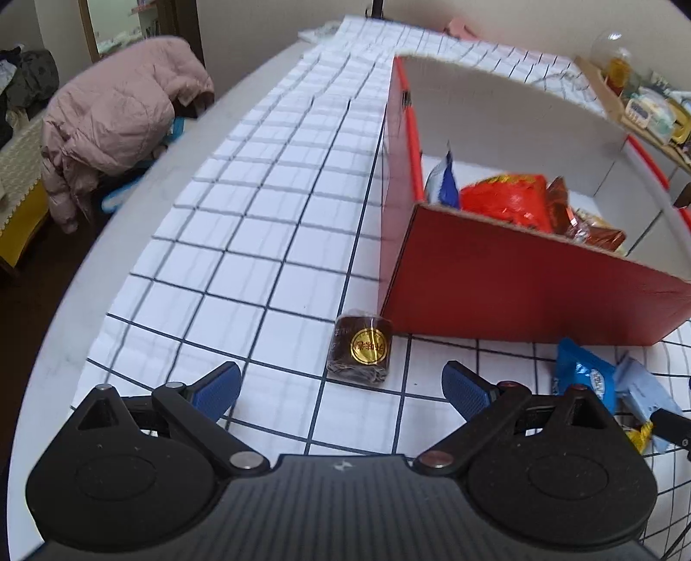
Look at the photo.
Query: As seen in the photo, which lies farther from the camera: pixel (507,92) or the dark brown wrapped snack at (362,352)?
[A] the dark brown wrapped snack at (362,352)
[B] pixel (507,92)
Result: B
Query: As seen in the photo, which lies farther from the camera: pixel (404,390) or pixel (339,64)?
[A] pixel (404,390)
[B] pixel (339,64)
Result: B
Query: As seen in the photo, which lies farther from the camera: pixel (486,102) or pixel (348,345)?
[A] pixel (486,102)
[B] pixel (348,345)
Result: A
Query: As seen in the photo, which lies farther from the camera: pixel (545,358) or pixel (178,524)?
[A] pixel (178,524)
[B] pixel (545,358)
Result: B
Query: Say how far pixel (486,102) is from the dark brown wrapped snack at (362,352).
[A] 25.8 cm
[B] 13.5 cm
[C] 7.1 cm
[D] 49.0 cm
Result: A
